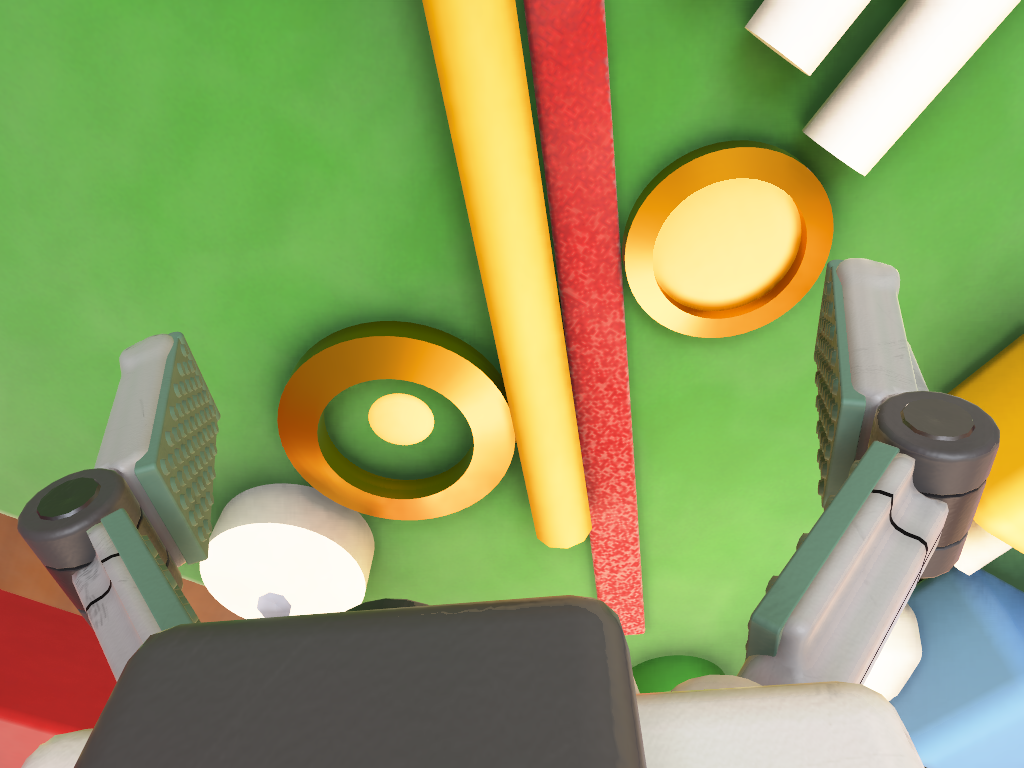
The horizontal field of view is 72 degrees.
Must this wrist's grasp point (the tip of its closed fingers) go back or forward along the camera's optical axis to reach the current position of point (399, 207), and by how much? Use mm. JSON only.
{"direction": "forward", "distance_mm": 102}

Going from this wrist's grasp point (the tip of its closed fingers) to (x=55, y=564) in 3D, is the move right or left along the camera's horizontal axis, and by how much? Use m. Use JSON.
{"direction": "left", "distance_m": 0.068}

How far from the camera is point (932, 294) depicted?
0.914 ft

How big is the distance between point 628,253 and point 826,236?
0.072 meters

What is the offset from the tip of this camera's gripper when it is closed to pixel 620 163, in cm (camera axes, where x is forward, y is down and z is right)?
(9.2, -6.9, 4.1)

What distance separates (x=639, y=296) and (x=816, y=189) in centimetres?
7.2

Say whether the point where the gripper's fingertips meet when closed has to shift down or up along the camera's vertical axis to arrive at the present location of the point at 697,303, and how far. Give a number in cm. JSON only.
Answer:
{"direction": "up", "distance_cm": 2.2}

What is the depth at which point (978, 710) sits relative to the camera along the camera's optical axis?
0.319m

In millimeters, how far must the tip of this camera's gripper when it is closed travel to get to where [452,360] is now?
127

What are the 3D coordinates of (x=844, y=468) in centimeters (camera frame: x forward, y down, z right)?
(11.5, 1.4, 5.5)

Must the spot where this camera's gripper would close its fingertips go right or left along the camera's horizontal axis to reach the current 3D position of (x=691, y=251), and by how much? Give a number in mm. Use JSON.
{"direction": "right", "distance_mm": 70}

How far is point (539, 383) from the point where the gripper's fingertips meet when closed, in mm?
114

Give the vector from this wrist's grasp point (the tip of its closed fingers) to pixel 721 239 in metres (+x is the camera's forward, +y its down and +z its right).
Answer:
(0.104, -0.045, 0.081)

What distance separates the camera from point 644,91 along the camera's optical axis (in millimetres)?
235

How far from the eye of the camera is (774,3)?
204 millimetres

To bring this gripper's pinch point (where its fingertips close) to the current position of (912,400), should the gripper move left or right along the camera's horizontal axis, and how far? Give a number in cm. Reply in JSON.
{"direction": "right", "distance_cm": 6.2}

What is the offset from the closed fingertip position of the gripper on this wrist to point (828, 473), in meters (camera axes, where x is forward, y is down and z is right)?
(-0.041, 0.024, 0.055)

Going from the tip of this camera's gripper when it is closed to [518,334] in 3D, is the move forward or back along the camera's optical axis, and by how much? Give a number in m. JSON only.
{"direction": "forward", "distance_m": 0.101}

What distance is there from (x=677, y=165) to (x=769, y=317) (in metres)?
0.073

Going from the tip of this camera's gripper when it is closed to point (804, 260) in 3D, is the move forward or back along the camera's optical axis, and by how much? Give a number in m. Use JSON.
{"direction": "forward", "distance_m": 0.102}
